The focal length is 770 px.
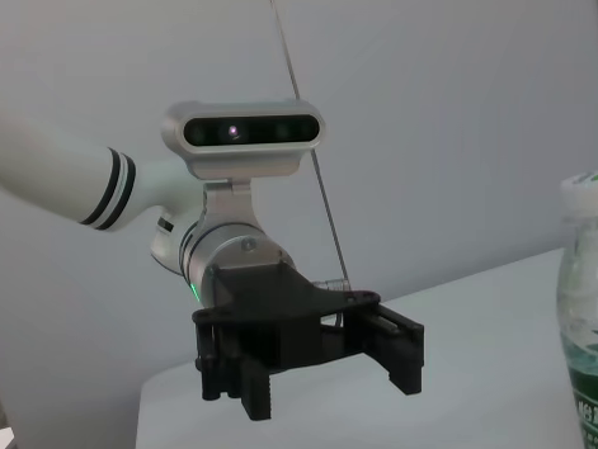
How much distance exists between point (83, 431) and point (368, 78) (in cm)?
50.6

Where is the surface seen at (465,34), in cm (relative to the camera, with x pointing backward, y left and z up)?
(-86.7, -18.6, 21.2)

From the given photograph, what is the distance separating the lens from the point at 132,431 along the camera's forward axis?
871 millimetres

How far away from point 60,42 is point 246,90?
0.194 m

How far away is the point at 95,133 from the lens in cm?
81.8

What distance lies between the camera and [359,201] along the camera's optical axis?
0.880m

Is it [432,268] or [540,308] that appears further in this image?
[432,268]

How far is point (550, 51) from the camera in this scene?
0.886 m

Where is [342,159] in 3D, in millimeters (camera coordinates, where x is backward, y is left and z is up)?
(-869, -49, 74)

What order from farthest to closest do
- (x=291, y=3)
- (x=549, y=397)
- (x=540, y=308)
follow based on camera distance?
1. (x=291, y=3)
2. (x=540, y=308)
3. (x=549, y=397)

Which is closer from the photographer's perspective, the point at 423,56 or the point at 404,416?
the point at 404,416

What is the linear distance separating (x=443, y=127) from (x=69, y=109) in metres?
0.410

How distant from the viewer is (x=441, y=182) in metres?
0.892

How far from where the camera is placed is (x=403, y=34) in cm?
85.6

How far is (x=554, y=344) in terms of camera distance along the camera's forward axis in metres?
0.642

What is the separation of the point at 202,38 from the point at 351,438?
458mm

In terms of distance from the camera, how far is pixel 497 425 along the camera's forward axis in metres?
0.529

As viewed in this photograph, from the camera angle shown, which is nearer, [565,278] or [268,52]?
[565,278]

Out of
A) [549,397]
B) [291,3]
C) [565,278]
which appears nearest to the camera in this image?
[565,278]

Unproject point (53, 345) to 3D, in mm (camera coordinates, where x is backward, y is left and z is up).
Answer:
(-838, 264, -131)

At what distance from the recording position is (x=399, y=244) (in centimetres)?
89.6

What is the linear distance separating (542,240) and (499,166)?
0.107m

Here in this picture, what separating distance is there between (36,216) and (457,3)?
0.511m
